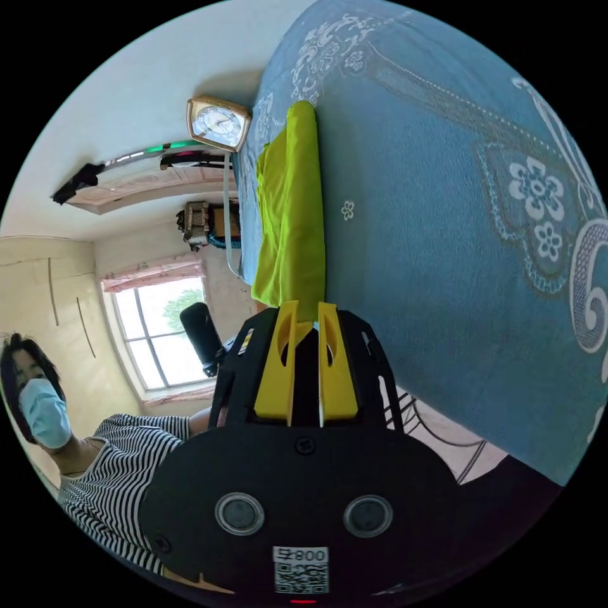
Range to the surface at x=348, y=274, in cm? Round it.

Approximately 32 cm.

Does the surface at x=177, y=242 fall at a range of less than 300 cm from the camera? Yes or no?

no

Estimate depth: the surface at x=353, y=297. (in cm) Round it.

The surface at x=353, y=297 sits about 31 cm away.

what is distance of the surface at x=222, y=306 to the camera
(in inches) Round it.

The surface at x=222, y=306 sits about 195 in away.

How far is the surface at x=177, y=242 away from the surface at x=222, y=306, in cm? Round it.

224 cm

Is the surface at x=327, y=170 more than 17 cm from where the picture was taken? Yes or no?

yes

